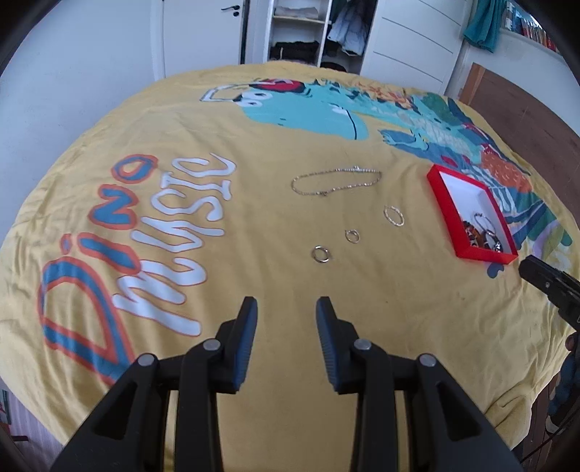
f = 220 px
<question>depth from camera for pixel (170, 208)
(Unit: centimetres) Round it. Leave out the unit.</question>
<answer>27</answer>
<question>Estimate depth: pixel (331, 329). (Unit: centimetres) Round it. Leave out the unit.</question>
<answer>9</answer>
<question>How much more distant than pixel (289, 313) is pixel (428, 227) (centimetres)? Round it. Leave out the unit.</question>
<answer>10</answer>
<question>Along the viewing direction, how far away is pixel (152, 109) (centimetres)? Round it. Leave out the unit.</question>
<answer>47</answer>
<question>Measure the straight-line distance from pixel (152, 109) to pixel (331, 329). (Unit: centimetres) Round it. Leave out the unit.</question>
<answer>71</answer>
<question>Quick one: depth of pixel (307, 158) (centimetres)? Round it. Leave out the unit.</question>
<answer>37</answer>
